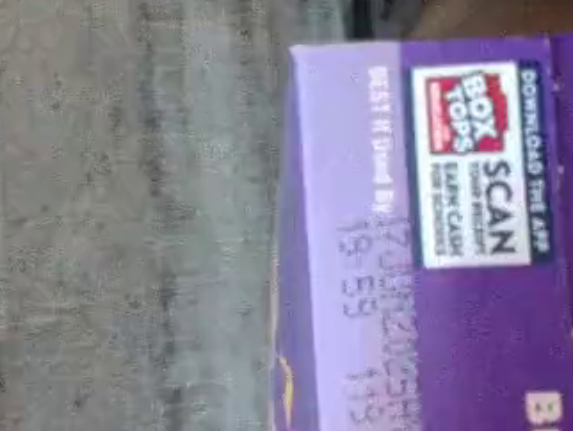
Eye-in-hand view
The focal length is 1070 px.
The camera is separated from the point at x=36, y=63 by 431 mm.
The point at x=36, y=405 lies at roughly 415 mm from the camera.
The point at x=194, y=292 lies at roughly 425 mm from the camera.
